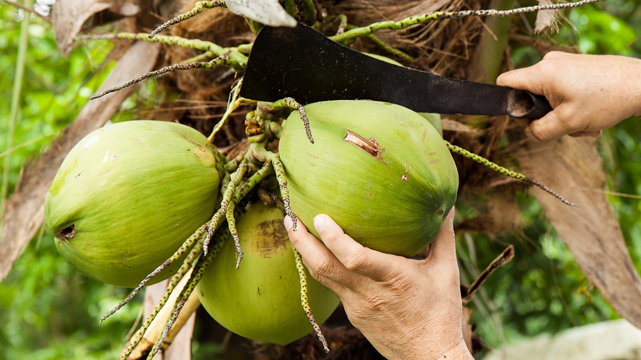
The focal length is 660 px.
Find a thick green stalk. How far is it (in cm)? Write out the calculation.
Location: (505, 171)
Edge pixels: (443, 140), (576, 205)
Size in pixels = √((576 - 443)² + (205 - 140)²) = 148 px
Actual size ≈ 17.1 cm
Depth = focal length · actual size / size in pixels = 660 · 17.1 / 148 = 76.3 cm
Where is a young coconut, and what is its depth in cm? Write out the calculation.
Location: (130, 198)
Edge pixels: (64, 257), (204, 137)
Size in pixels = √((204 - 64)² + (257 - 137)²) = 184 px
Actual size ≈ 20.0 cm
Depth = focal length · actual size / size in pixels = 660 · 20.0 / 184 = 71.7 cm
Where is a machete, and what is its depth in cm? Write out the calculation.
Location: (366, 80)
Edge pixels: (251, 59), (551, 108)
Size in pixels = √((551 - 251)² + (108 - 59)²) = 304 px
Actual size ≈ 35.2 cm
Depth = focal length · actual size / size in pixels = 660 · 35.2 / 304 = 76.4 cm
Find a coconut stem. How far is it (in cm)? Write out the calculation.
Location: (180, 42)
Edge pixels: (75, 37), (250, 47)
Size in pixels = √((250 - 75)² + (47 - 37)²) = 175 px
Actual size ≈ 21.1 cm
Depth = focal length · actual size / size in pixels = 660 · 21.1 / 175 = 79.6 cm
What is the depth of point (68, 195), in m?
0.706
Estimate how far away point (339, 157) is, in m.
0.662
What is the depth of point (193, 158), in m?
0.735
